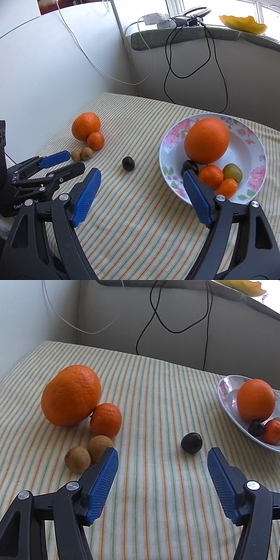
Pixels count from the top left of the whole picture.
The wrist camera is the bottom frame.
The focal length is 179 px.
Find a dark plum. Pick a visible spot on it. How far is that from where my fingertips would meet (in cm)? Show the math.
Where the fingertips would meet: pixel (162, 450), depth ≈ 13.1 cm
Dark plum: pixel (191, 442), depth ≈ 19.5 cm
Ahead = object depth − fingertip depth = 19.5 − 13.1 = 6.4 cm
Right of the fingertips ≈ 3.2 cm
Down from the fingertips ≈ 0.8 cm
Total distance = √(ahead² + right² + down²) = √(6.4² + 3.2² + 0.8²) = 7.2 cm
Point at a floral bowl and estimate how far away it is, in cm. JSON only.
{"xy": [226, 393], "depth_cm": 27.9}
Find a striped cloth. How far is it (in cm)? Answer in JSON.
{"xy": [161, 502], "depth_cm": 14.8}
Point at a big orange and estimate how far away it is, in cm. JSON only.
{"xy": [70, 395], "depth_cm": 15.3}
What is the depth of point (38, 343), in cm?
29.6
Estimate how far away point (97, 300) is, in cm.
42.0
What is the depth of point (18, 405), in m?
0.180
